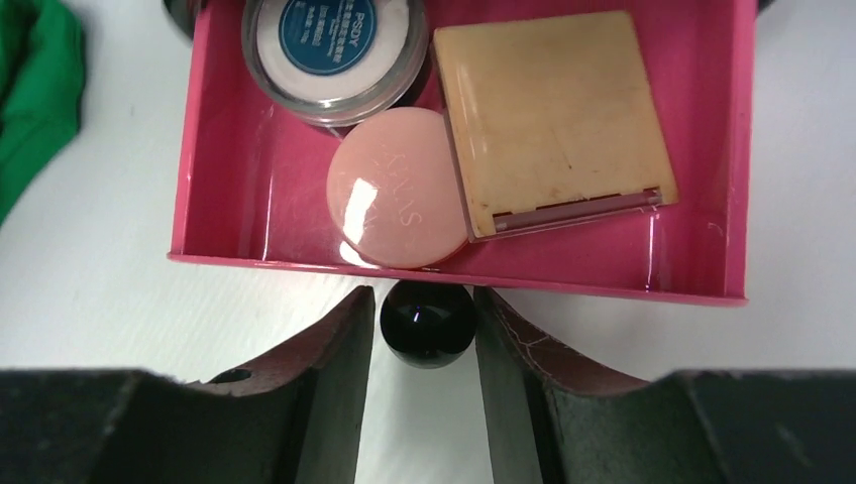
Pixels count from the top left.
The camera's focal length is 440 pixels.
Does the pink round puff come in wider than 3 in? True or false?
False
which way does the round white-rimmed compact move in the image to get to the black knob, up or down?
Down
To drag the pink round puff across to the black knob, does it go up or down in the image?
Down
